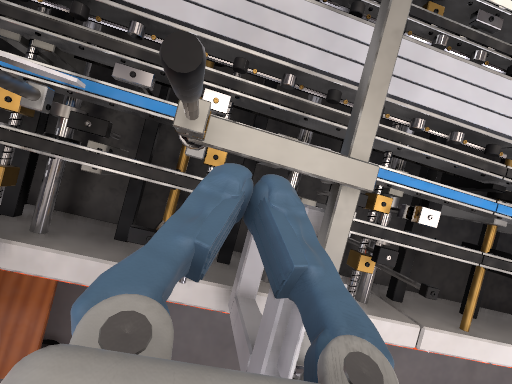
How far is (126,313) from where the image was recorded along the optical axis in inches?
2.45

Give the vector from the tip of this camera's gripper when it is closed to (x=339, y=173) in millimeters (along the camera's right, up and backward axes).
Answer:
(96, 20, -233)

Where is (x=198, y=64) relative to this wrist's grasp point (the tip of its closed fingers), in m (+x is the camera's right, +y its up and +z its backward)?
(-0.021, 0.052, -0.009)

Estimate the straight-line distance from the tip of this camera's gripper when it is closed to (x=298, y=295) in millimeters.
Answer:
45

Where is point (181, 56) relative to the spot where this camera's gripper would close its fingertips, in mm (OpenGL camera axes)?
(-28, 55, -8)

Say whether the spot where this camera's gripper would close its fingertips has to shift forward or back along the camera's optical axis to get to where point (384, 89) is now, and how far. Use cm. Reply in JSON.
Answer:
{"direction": "forward", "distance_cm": 25.9}

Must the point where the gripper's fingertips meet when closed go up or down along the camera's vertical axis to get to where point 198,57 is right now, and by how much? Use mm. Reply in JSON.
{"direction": "up", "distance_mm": 55}

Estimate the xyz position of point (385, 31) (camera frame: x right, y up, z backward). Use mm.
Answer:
(154, 191, -378)

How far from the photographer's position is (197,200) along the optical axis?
0.098 meters

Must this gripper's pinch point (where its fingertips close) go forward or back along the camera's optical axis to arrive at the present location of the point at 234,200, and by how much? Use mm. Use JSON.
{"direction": "back", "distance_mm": 21}

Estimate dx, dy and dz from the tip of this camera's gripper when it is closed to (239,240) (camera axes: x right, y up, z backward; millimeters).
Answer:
(-58, -179, -1052)

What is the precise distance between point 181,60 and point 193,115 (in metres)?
0.112

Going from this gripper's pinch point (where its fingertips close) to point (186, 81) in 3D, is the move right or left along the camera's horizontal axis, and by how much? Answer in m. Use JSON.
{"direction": "left", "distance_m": 0.028}

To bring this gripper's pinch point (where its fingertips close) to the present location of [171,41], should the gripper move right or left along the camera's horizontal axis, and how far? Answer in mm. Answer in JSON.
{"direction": "left", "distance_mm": 32}

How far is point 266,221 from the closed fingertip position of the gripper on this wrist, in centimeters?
2.2

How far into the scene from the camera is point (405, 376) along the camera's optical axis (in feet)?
5.580

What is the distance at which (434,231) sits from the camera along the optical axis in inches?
51.53

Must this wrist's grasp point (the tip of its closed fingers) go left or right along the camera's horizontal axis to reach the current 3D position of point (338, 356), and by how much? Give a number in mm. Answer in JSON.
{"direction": "right", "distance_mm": 21}
